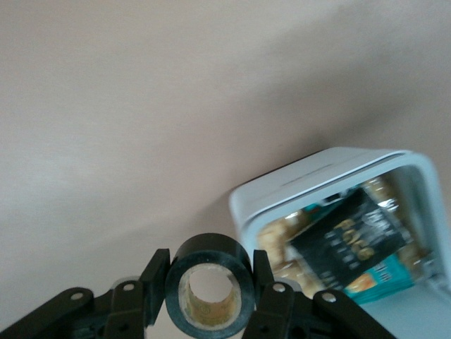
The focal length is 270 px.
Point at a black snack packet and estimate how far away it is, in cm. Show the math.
Location: (353, 238)
Edge pixels: (312, 270), (387, 212)
Size in the image = sqrt((387 - 312)^2 + (270 - 212)^2) = 95 px
True size ≈ 7.0 cm
Distance from the camera = focal length * true size / size in the image = 270 * 7.0 / 95 = 19.9 cm
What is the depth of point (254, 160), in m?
0.308
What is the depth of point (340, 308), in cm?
10.1
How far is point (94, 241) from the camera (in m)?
0.305
